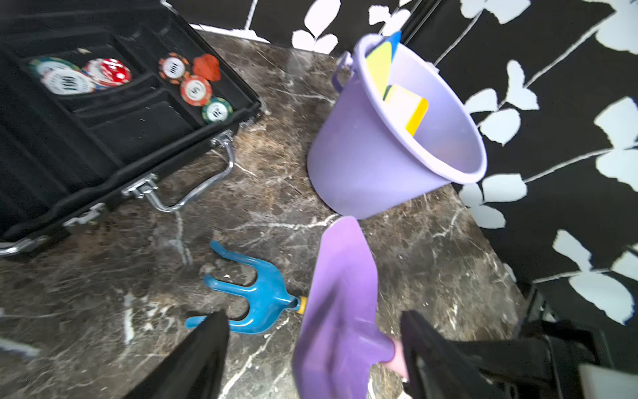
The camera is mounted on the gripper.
Input: What does the arm have to do, in the gripper's frame, to bring its fingertips to the black case at pixel <89, 148>?
Output: 0.219 metres left, 0.026 metres up, 0.152 metres forward
Input: What's the approach-axis offset to the lilac bucket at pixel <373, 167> from the fingertips?
Output: 0.179 metres
Input: Does the lilac bucket lie left or right of the jaws?
Output: right
